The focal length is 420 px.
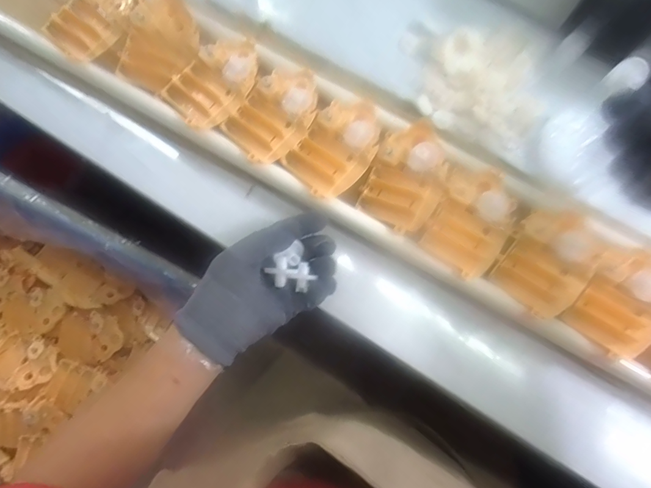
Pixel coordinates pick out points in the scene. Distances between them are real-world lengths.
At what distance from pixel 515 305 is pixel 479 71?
0.250 meters

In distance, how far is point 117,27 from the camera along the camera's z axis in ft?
1.383

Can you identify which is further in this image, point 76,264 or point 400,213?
point 76,264

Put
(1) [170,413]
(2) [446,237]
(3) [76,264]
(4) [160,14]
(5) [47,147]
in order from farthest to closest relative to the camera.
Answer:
1. (5) [47,147]
2. (3) [76,264]
3. (4) [160,14]
4. (2) [446,237]
5. (1) [170,413]

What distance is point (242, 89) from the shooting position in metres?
0.403

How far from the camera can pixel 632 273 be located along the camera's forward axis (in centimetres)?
36.7

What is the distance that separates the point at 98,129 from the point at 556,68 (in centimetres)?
48.9

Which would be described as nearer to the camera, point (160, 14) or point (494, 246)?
point (494, 246)

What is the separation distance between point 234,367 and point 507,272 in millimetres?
355

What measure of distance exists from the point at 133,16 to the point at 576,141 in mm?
460

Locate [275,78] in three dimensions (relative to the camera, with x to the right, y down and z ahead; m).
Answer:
(-0.050, -0.164, 0.412)

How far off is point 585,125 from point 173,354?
0.442 meters

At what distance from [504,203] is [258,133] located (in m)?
0.241

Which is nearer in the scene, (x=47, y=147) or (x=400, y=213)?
(x=400, y=213)

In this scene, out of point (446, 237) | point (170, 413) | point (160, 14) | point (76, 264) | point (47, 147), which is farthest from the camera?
point (47, 147)

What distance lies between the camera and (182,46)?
0.421 m

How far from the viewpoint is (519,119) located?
0.432 metres

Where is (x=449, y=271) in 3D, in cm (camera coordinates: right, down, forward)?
(11.2, 2.5, 37.5)

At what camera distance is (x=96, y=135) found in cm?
43.8

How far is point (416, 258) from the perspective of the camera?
38.4cm

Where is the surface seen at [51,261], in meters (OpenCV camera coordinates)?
(-0.425, 0.027, 0.643)

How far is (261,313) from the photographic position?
12.86 inches

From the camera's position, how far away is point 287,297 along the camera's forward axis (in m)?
0.361
